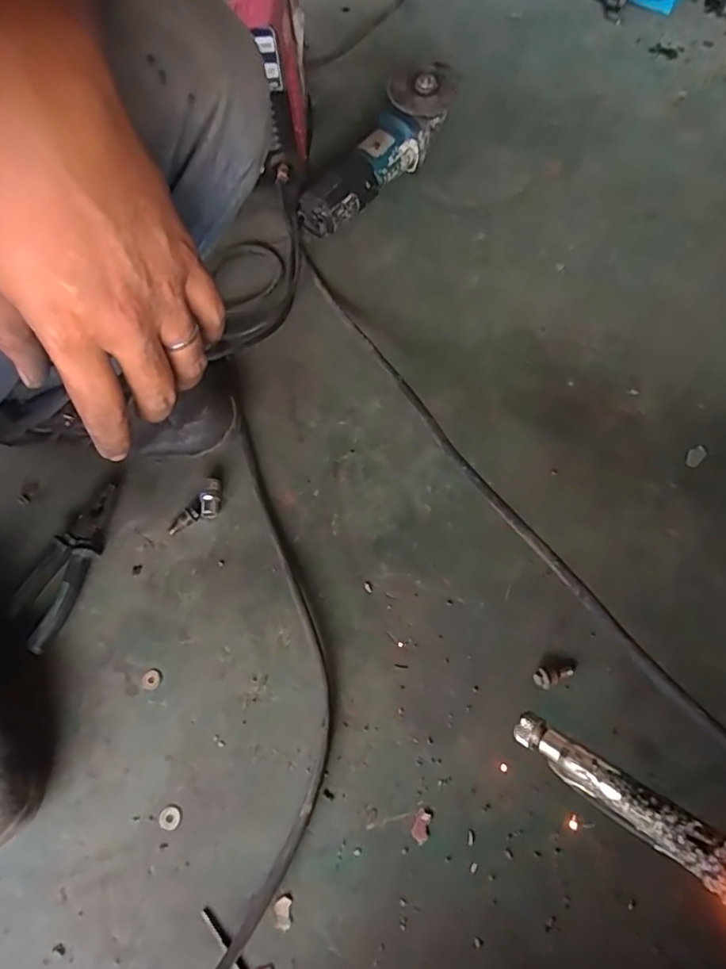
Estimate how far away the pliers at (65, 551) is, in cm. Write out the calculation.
Opposite edges: (123, 476), (18, 633)
Physical size across the view ≈ 19.4 cm
Size in pixels = √((123 - 18)² + (633 - 476)²) = 189 px
Focal length ≈ 560 px
Distance = focal length × physical size / size in pixels = 560 × 19.4 / 189 = 57.5 cm
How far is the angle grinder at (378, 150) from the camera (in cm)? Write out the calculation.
Opposite edges: (449, 65), (318, 236)
Physical size across the view ≈ 29.2 cm
Size in pixels = √((449 - 318)² + (236 - 65)²) = 215 px
Distance = focal length × physical size / size in pixels = 560 × 29.2 / 215 = 76.1 cm
